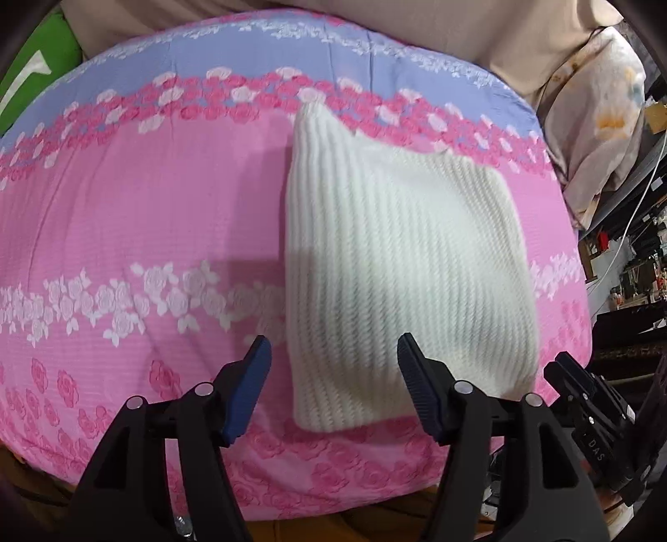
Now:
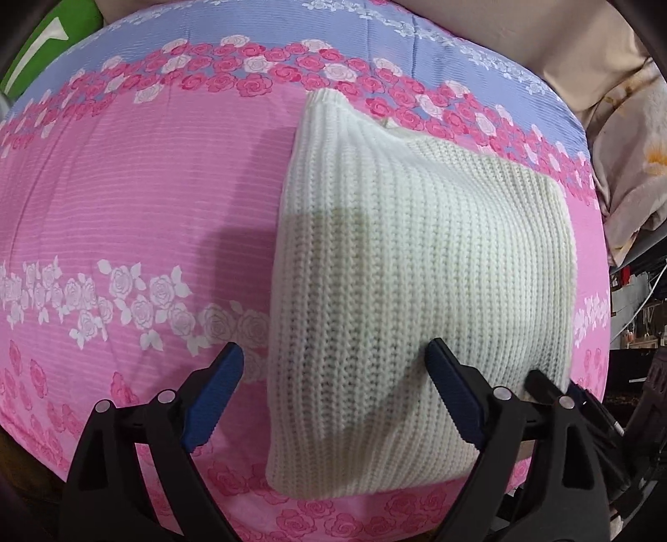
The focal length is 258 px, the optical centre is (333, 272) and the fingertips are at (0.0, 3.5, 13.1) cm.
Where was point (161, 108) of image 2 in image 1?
[167, 136]
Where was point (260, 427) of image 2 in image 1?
[287, 387]
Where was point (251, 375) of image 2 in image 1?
[275, 338]
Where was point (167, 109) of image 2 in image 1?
[173, 137]
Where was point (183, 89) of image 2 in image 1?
[183, 118]
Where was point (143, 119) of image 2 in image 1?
[151, 145]
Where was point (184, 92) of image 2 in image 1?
[185, 121]
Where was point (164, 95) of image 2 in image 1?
[167, 124]
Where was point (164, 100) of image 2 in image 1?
[168, 129]
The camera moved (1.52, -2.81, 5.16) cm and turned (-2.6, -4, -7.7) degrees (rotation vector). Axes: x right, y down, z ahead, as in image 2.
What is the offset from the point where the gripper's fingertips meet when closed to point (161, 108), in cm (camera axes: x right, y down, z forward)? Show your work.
Same point in image 1: (167, 136)
Lens distortion: too large to triangulate
Depth by eye ≈ 15.4 cm
Right of the camera ≈ -15.2 cm
Down from the camera ≈ -14.5 cm
From the fingertips = (right, down, depth) - fingertips = (-15.2, -14.5, 15.4) - (0.0, 3.5, 13.1) = (-15.2, -18.0, 2.3) cm
Between the fingers? no
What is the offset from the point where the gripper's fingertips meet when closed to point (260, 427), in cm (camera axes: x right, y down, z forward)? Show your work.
Same point in image 1: (287, 387)
Lens distortion: too large to triangulate
Depth by eye ≈ 14.2 cm
Right of the camera ≈ -4.8 cm
Down from the camera ≈ 10.2 cm
From the fingertips = (right, down, depth) - fingertips = (-4.8, 10.2, 14.2) - (0.0, 3.5, 13.1) = (-4.8, 6.7, 1.1) cm
Between the fingers? no
